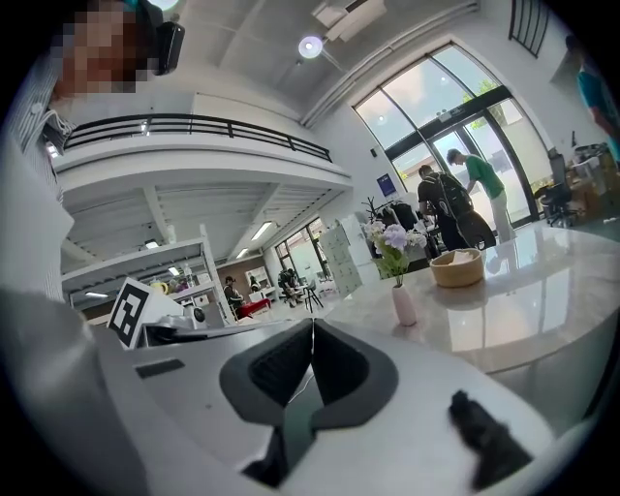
Q1. What's the range from the camera to the surface at [328, 193], in cm?
A1. 381 centimeters

Q2. Which is farther out, the pink vase at [402, 302] or the surface at [249, 240]?
A2. the surface at [249, 240]

Q3. Depth-wise, which is further back, the surface at [185, 288] or the surface at [387, 154]?
A3. the surface at [387, 154]

Q4. So how far away from us is the surface at [417, 197] in this picture, in cm?
A4. 240 centimeters

